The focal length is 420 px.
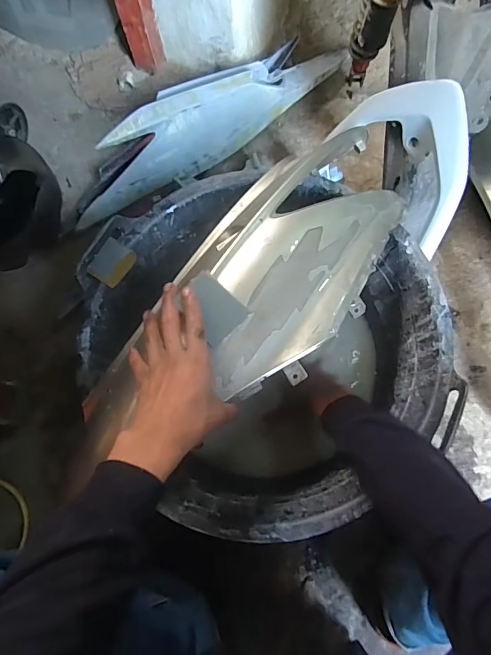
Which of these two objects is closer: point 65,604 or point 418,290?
point 65,604

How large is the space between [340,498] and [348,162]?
2.252 ft

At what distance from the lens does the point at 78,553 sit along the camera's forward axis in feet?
0.939

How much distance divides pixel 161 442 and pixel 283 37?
101.4 centimetres

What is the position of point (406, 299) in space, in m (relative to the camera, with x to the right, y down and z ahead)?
(0.224, -0.039, 0.579)

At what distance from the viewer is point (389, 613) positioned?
1.910 feet

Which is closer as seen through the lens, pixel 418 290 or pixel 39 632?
pixel 39 632

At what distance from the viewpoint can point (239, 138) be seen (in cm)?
85.9

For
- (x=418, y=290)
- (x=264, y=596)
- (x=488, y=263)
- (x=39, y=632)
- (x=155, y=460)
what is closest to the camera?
(x=39, y=632)

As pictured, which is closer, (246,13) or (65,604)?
(65,604)

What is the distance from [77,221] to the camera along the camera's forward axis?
0.831m

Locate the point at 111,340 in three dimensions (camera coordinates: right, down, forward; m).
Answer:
(-0.179, 0.017, 0.573)

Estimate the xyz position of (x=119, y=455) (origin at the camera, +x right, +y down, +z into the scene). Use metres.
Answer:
(-0.105, 0.106, 0.357)

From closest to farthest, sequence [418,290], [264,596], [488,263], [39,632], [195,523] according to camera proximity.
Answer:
1. [39,632]
2. [195,523]
3. [418,290]
4. [264,596]
5. [488,263]

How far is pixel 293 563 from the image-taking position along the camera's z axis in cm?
68.2

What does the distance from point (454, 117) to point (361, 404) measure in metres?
0.420

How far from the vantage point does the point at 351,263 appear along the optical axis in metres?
0.499

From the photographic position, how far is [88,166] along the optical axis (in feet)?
3.012

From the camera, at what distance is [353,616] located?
25.62 inches

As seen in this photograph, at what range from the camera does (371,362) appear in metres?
0.656

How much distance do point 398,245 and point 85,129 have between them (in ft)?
2.465

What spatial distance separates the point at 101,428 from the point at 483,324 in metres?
0.692

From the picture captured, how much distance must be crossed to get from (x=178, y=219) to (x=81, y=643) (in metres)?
0.482
